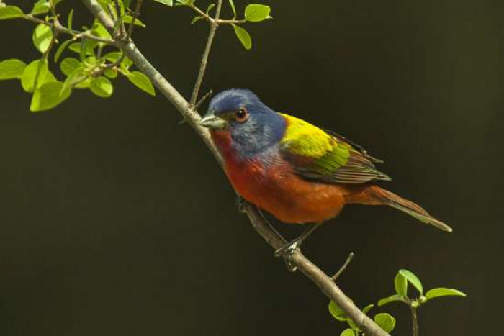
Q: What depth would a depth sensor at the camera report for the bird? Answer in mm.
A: approximately 523 millimeters
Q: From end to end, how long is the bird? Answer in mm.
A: approximately 125 millimeters
